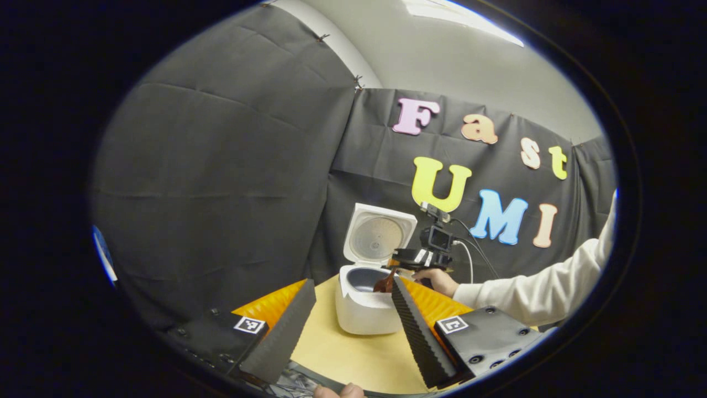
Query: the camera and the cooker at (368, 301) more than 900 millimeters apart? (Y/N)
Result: N
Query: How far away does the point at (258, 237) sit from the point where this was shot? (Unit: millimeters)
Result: Somewhere near 762 millimeters.
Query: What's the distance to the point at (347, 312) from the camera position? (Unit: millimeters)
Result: 408 millimeters, roughly.
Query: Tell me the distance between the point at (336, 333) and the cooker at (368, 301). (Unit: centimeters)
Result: About 21 centimeters.
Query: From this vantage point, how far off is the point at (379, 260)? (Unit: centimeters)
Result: Roughly 70 centimeters.
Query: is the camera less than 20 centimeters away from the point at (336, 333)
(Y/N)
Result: N
